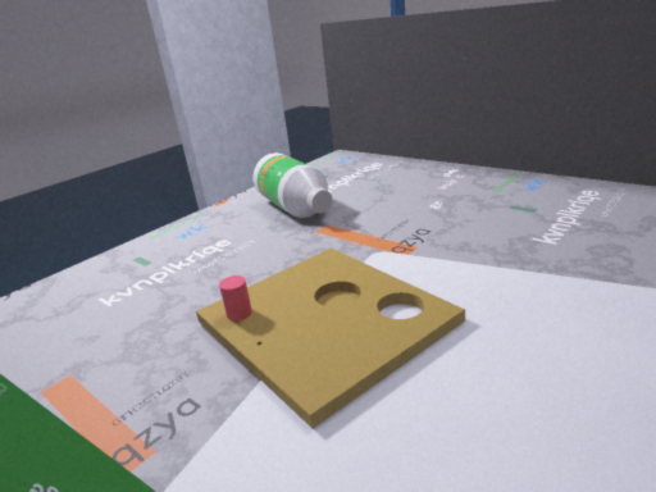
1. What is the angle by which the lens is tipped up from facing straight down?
About 64 deg.
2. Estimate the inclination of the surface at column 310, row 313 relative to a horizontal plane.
About 0 deg.
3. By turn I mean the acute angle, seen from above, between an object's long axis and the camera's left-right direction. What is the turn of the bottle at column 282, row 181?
About 60 deg.
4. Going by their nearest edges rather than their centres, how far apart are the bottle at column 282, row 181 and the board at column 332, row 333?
About 8.8cm.
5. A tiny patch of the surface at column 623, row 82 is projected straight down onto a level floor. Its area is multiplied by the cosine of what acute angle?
About 90 deg.
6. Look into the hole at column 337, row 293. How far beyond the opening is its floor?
About 1.1cm.
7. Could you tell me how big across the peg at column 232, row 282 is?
About 2.3cm.
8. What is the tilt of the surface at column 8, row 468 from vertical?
About 29 deg.
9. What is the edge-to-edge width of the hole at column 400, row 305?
About 4.0cm.
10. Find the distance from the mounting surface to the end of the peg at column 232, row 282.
About 3.3cm.
